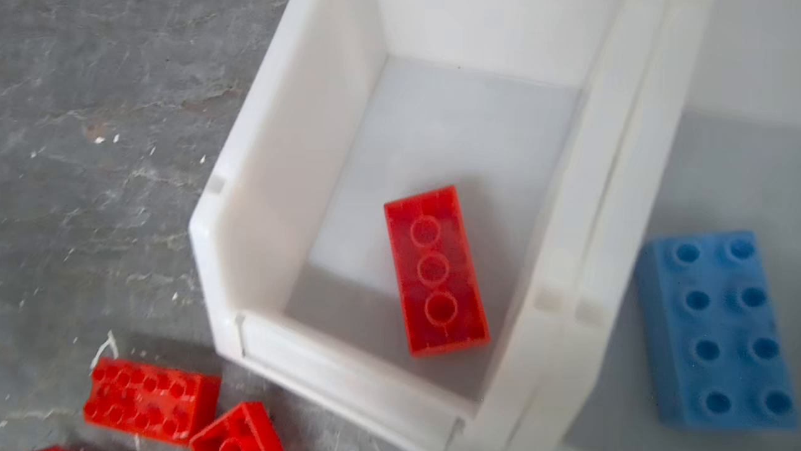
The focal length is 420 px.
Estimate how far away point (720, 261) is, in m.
0.144
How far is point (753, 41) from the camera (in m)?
0.141
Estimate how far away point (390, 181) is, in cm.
21.0
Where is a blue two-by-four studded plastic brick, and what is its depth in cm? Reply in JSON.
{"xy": [722, 381], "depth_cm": 13.7}
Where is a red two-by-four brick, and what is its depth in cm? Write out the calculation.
Position in the image: (424, 224)
Opposite edges: (417, 195), (451, 351)
Span in pixels = √((451 − 417)² + (351 − 195)²) = 160 px
Actual span ≈ 6.3 cm
Depth = focal length × actual span / span in pixels = 420 × 6.3 / 160 = 16.5 cm
